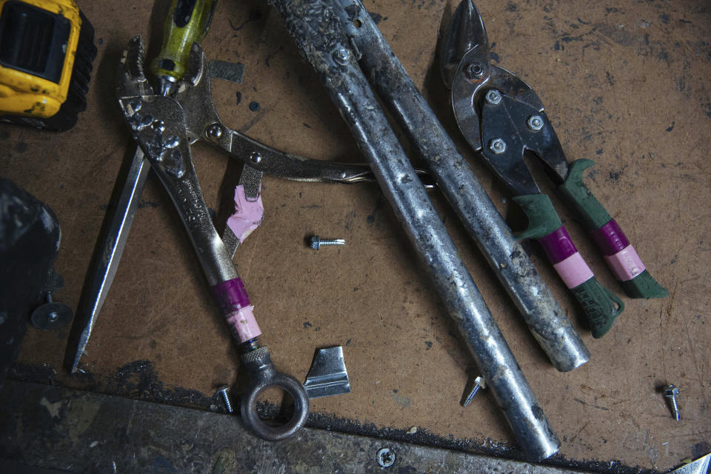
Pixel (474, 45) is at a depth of 0.45 m.
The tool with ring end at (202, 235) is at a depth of 0.42 m.
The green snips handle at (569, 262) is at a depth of 0.42 m.
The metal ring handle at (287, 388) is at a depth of 0.42 m.
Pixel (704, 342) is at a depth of 0.46 m.
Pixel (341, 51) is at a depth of 0.42 m.
